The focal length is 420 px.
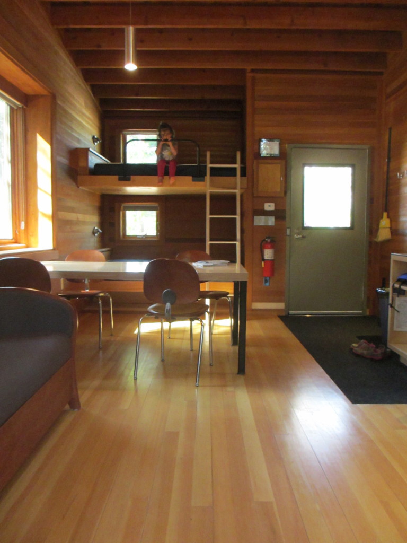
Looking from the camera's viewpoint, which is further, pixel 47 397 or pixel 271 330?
pixel 271 330

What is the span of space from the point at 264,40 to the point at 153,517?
468 centimetres

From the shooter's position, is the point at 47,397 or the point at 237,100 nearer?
the point at 47,397

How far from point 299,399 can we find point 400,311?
1.35 metres

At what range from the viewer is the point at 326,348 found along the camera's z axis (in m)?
3.72

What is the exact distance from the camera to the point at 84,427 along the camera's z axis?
2.14 meters

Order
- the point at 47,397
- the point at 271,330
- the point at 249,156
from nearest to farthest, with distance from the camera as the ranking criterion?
the point at 47,397
the point at 271,330
the point at 249,156

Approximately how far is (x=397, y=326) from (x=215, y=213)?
3872 millimetres

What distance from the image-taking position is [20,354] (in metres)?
1.81

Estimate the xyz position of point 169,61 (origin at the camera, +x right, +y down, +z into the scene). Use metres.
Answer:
(-0.41, -2.52, 5.04)

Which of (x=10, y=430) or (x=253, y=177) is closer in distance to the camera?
(x=10, y=430)

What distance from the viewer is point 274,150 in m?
5.08

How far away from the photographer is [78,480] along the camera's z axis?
169 centimetres

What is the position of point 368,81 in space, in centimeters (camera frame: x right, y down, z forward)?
(198, -228, 505)

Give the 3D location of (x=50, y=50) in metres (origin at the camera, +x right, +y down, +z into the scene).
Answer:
(-1.53, -2.20, 4.20)

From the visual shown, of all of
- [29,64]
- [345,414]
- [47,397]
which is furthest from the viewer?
[29,64]

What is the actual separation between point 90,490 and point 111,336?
95.2 inches

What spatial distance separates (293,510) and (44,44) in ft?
14.3

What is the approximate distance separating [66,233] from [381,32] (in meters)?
4.07

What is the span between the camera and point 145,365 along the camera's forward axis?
10.4 feet

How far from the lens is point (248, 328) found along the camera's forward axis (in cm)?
442

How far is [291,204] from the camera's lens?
5.14 m

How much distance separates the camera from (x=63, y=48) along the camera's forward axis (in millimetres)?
4637
